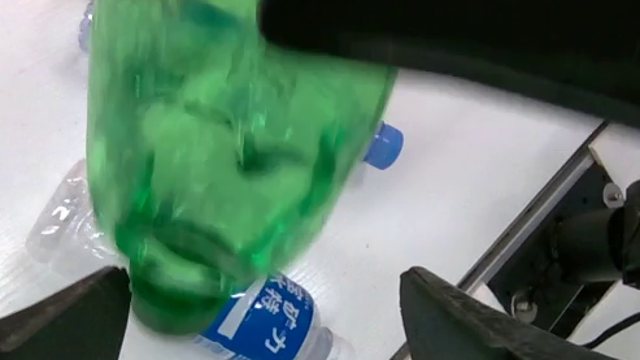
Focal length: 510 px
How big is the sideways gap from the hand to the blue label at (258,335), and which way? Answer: Left: 0.8cm.
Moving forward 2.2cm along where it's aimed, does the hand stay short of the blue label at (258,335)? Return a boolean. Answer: True
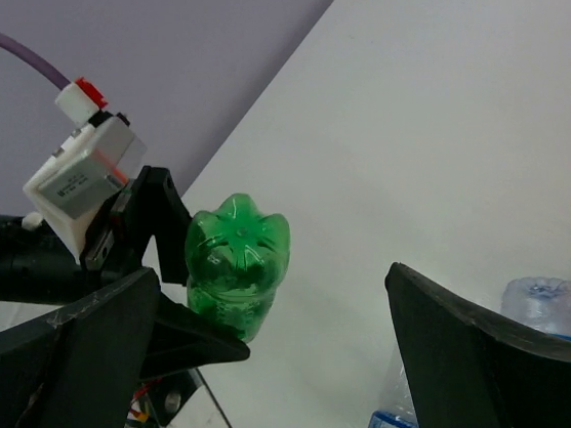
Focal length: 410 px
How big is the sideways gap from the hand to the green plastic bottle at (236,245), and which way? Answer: Left: 2.2cm.
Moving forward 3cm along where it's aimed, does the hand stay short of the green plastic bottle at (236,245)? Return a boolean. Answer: True
